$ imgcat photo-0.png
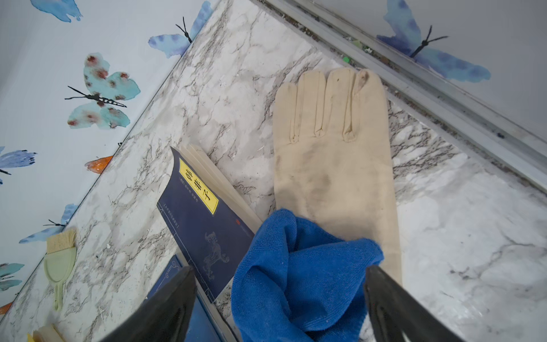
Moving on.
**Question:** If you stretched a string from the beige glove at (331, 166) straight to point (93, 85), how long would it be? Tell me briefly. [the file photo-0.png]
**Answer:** It's about 45.1 cm.

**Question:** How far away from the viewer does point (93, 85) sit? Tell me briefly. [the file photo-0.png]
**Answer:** About 35.7 cm from the camera.

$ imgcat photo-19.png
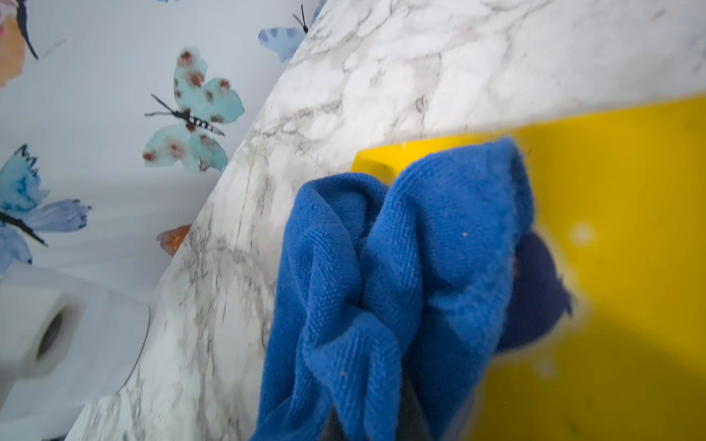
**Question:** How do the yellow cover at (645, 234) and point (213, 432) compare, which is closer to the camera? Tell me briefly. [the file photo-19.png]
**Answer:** The nearer one is the yellow cover at (645, 234).

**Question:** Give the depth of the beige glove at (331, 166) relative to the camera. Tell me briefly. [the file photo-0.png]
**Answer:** Close to 22.3 cm.

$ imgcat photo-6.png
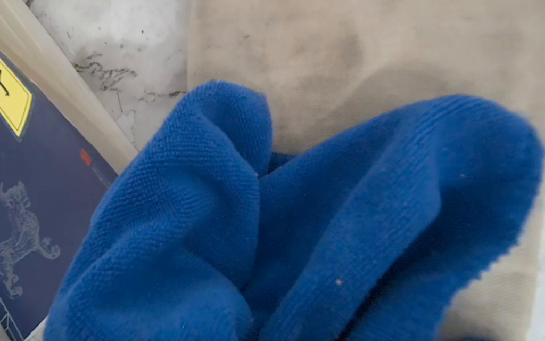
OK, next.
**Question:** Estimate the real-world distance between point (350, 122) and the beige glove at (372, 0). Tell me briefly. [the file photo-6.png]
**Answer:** Estimated: 4.3 cm.

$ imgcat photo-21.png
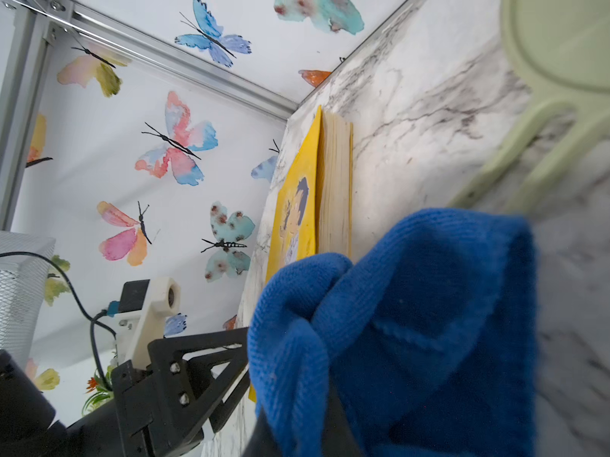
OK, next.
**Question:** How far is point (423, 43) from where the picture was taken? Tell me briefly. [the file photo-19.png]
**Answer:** Somewhere near 19.1 cm.

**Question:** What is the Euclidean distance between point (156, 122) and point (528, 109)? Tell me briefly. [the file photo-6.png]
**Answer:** 15.0 cm or so.

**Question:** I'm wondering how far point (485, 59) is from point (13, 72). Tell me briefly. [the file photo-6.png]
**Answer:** Just about 20.0 cm.

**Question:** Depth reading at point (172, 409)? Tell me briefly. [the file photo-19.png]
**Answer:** Roughly 22.3 cm.

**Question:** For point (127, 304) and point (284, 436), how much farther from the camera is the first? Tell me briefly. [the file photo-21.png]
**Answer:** I'd say 13.9 cm.

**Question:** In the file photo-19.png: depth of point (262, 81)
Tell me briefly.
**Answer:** Depth: 40.5 cm.

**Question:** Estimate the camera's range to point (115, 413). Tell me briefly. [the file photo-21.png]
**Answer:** About 14.2 cm from the camera.

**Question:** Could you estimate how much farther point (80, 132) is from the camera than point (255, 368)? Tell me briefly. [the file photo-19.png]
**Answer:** Something like 14.2 cm.

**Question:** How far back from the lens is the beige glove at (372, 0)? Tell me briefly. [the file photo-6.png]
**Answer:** Somewhere near 14.8 cm.

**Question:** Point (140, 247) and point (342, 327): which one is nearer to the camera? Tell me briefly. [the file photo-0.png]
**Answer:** Pretty sure it's point (342, 327).

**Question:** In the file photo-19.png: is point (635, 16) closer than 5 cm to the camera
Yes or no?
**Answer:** no

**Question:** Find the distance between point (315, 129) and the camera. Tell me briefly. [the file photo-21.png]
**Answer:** It's 19.7 cm away.

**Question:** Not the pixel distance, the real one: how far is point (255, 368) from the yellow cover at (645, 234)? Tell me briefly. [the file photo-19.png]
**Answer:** I'd say 19.9 cm.

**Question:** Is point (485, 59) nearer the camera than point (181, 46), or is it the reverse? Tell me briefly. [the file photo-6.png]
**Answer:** Looks like point (485, 59).

